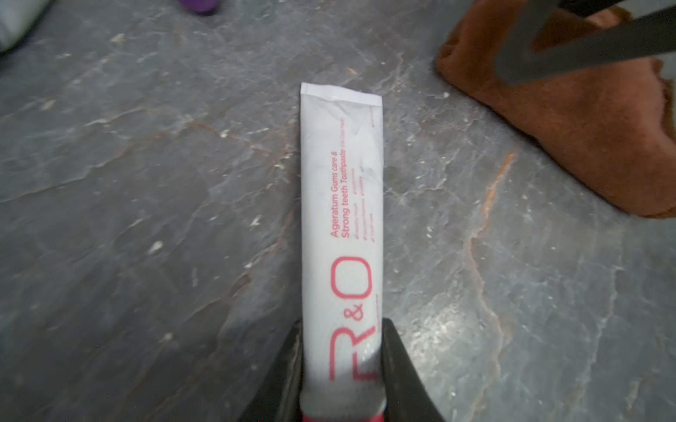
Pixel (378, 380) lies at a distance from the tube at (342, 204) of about 5.8 centimeters.
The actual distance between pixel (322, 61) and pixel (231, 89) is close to 5.8 centimeters.
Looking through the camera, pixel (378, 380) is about 7.4 centimeters away.
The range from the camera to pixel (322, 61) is 14.8 centimeters.
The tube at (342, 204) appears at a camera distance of 9.7 centimeters.
